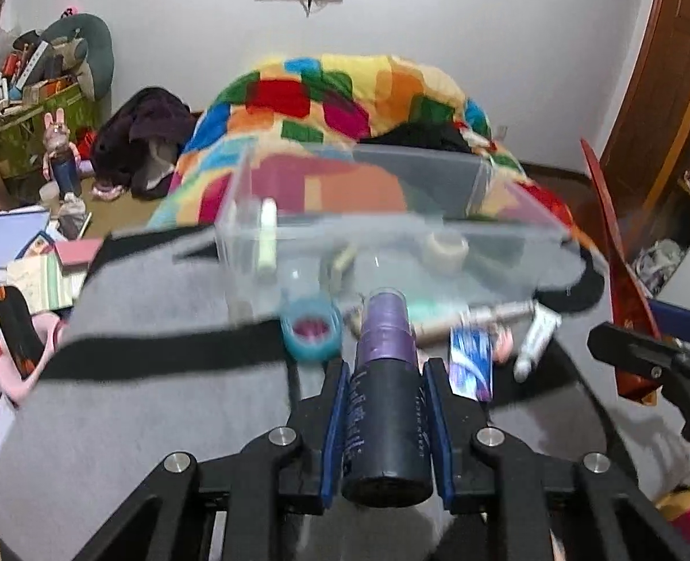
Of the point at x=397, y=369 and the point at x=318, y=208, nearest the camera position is the point at x=397, y=369.
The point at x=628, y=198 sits 167.9 cm from the camera.
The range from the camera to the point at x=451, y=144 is 78.4 cm.
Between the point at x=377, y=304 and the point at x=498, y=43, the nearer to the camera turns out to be the point at x=377, y=304.
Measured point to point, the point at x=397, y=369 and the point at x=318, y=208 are 27.9 cm apart.
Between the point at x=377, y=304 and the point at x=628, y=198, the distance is 241.8 cm.
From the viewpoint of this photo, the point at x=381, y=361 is 10.9 cm away.
